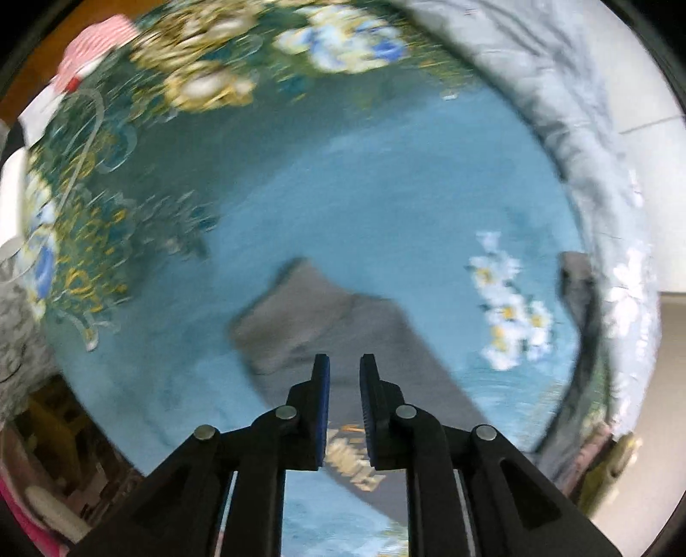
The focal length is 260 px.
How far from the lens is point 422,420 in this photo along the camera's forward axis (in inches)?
2.75

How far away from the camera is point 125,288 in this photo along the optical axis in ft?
0.64

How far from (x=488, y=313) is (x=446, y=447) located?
285 millimetres

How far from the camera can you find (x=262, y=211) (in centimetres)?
22.7

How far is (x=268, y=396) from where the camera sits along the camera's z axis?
0.23 m

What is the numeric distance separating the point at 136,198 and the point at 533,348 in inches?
21.29

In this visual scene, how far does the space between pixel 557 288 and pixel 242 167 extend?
486 mm

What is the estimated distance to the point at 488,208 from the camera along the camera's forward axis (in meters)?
0.30

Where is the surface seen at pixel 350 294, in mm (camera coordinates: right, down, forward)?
(9, 1, 250)

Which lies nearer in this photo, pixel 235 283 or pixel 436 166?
pixel 235 283

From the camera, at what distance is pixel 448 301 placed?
279mm

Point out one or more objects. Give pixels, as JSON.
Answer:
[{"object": "red striped cloth", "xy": [94, 52]}]

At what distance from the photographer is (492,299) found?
0.977 feet

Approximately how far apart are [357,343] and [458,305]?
0.417 ft

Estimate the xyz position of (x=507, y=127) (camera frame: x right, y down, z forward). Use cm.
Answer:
(28.1, -28.1, 31.3)

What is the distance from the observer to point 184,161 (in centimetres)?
20.4

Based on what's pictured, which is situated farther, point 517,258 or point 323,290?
point 517,258
